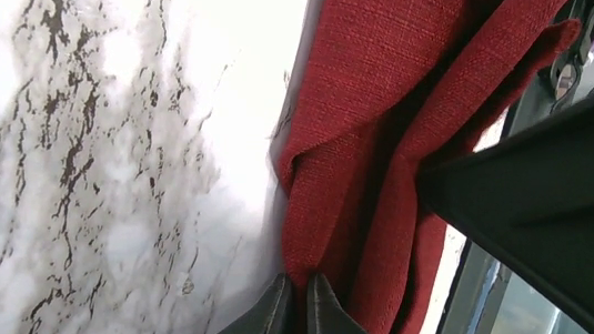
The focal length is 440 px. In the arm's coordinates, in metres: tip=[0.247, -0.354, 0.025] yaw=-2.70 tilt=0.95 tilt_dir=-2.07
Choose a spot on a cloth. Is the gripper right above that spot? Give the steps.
Cloth: pixel (426, 46)
Going straight down, the gripper lands at: (286, 276)
Gap right in the image ≈ 0.033 m
Gap up in the image ≈ 0.076 m
Image right, in the arm's axes = (cos(yaw), sin(yaw)) = (cos(-2.70), sin(-2.70)) = (-0.904, -0.427)
Image up, in the arm's axes = (-sin(yaw), cos(yaw)) = (0.427, -0.904)
Move = gap right × image right + gap up × image up = 0.033 × (-0.904, -0.427) + 0.076 × (0.427, -0.904) = (0.003, -0.083) m
Goal = tip + move = (0.247, -0.354) + (0.003, -0.083) = (0.250, -0.437) m
Length of the move = √(0.003² + (-0.083)²) = 0.083 m
Lined up (within 0.02 m)? 0.083 ≥ 0.02, so no
